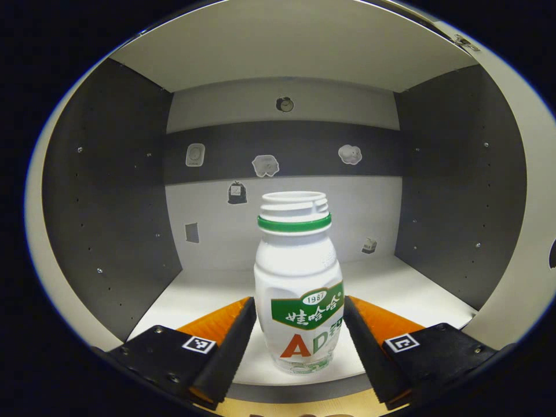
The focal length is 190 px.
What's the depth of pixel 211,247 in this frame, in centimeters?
35.8cm
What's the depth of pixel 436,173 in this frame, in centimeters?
22.5cm
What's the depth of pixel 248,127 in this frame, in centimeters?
31.0cm
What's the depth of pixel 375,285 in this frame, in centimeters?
26.7cm
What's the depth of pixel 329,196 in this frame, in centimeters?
33.7cm
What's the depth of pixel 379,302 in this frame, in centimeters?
22.0cm
